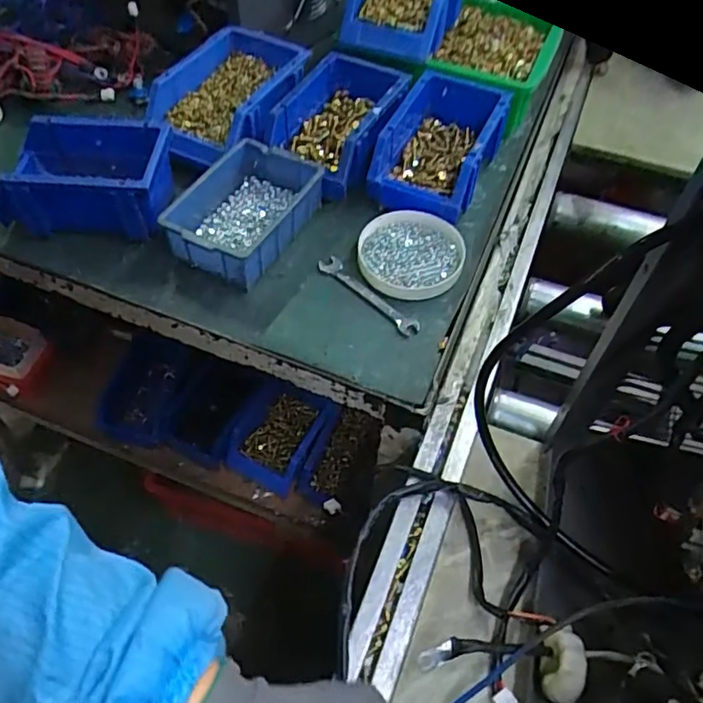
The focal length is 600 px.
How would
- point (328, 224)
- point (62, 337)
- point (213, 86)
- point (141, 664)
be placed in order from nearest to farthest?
point (141, 664), point (328, 224), point (213, 86), point (62, 337)

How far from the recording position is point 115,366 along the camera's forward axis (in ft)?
3.340

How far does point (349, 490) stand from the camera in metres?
0.888

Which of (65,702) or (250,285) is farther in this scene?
(250,285)

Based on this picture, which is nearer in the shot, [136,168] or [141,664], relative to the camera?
[141,664]

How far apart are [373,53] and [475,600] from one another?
0.572 metres

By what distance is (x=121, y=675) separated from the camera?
275 millimetres

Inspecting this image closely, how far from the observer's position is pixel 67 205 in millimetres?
586

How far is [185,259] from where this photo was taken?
0.588 meters

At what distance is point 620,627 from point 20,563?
0.387 m

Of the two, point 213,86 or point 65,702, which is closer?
point 65,702

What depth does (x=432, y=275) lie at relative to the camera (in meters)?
0.598

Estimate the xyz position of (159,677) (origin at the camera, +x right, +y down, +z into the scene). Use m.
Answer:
(-0.091, 0.156, 0.287)

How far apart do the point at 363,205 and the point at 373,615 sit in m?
0.415

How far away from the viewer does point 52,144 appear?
2.082 ft

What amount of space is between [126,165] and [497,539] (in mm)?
521

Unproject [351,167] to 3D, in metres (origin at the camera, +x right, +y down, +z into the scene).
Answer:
(0.000, -0.200, 0.655)

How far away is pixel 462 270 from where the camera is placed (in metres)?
0.606

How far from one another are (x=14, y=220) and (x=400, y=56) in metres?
0.450

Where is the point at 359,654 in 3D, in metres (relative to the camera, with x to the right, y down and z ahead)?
(0.006, 0.213, 0.421)

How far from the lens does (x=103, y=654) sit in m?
0.286

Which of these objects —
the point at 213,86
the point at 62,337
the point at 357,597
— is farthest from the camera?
the point at 62,337

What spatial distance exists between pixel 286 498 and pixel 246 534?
29.3 centimetres
